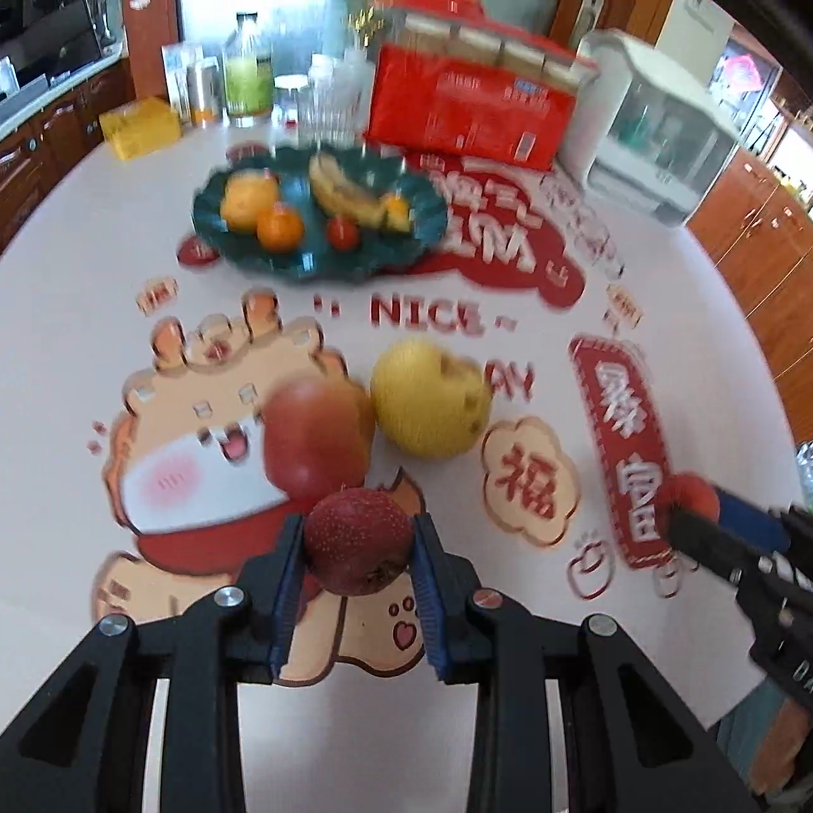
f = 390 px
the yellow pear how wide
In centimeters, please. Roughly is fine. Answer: About 7 centimeters.
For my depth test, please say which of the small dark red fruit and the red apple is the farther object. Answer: The red apple.
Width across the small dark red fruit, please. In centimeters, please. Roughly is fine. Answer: About 3 centimeters.
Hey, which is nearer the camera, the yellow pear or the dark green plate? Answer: The yellow pear.
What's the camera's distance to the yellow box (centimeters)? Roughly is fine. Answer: About 36 centimeters.
